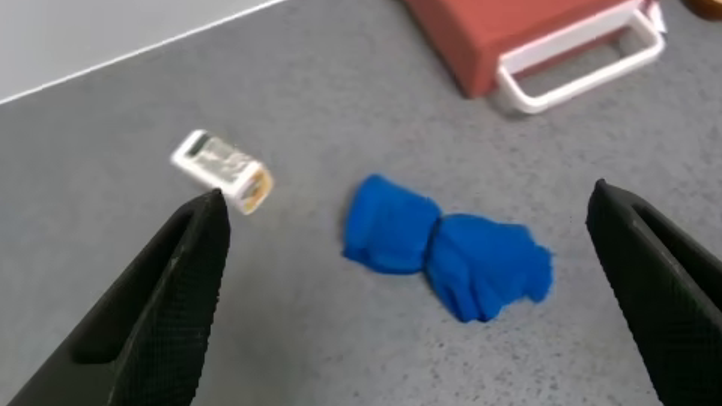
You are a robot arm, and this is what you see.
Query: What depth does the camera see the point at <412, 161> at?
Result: 0.461 m
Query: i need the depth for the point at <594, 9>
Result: 0.430 m
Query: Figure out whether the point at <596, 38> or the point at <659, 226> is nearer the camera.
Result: The point at <659, 226>
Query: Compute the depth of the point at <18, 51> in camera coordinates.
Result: 0.501 m
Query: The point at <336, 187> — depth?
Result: 0.457 m
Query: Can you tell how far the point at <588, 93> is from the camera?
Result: 0.474 m
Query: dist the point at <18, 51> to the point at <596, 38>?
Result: 0.578 m
